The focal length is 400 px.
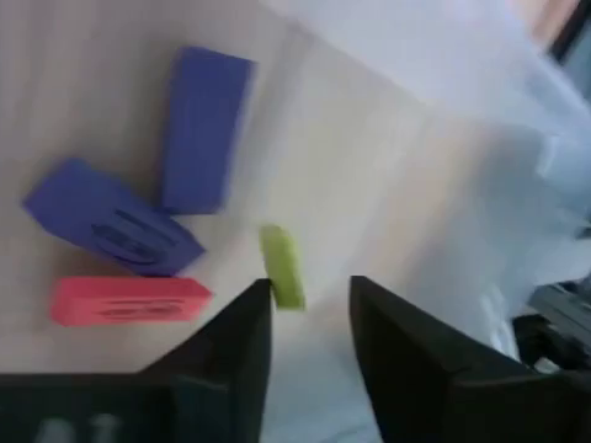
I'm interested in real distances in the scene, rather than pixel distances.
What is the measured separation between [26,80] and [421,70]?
128 mm

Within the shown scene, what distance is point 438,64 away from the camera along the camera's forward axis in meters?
0.155

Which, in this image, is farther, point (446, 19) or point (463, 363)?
point (446, 19)

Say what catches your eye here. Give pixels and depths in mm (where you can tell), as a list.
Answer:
- yellow eraser (283, 266)
- red-orange eraser (128, 302): 104 mm

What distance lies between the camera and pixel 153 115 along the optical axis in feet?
0.339

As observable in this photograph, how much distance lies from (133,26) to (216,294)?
0.095 m

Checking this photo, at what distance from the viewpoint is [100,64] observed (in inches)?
3.59

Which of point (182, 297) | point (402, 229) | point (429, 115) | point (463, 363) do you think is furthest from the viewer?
point (402, 229)

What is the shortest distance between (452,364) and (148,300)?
0.079m

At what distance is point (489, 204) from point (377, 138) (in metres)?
0.111

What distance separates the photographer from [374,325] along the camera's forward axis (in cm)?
8.5

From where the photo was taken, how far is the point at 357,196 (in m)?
0.167

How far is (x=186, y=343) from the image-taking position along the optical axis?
0.067m

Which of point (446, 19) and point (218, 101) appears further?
point (446, 19)

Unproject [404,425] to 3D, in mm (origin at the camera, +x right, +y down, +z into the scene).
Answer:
(20, 37, 73)

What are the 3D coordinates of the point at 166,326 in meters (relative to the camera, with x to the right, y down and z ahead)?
(-0.048, 0.039, 0.145)

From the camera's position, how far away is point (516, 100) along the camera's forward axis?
19.5 centimetres

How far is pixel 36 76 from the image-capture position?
85 millimetres
